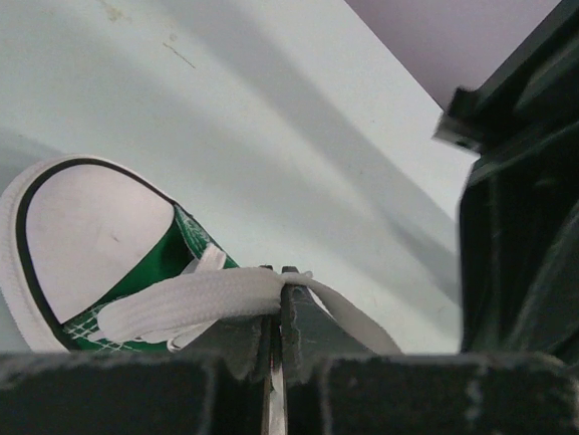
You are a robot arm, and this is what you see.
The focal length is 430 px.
Judging by depth only, is the point at (575, 191) nearer to the viewer than the point at (16, 214)? (yes/no)

Yes.

Judging by depth only, is the point at (323, 119) nearer to the viewer than the point at (230, 208)? (yes/no)

No.

Judging by depth only, is the point at (301, 91) nearer to the viewer than the point at (55, 301)? (yes/no)

No.

